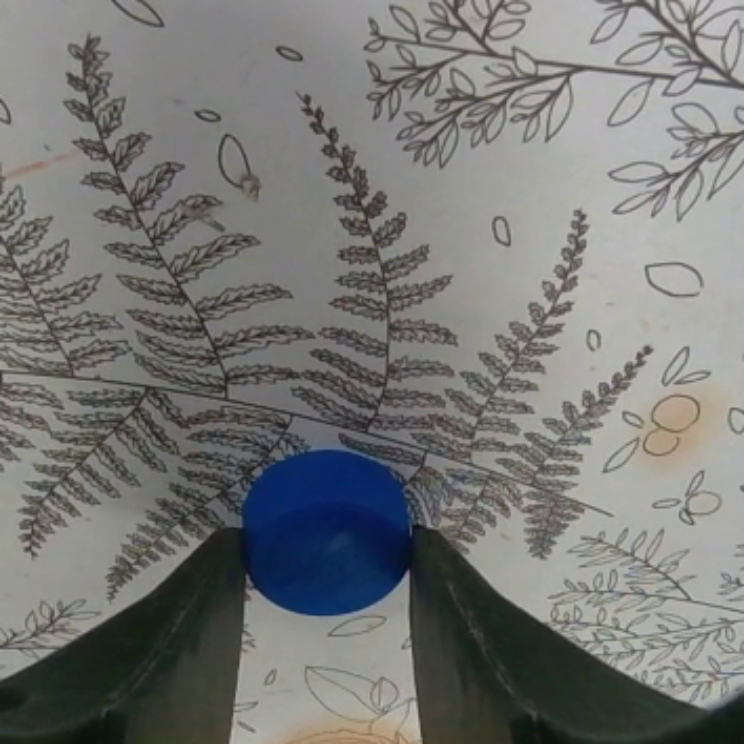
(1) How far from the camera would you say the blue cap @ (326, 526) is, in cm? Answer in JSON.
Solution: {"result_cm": 13.9}
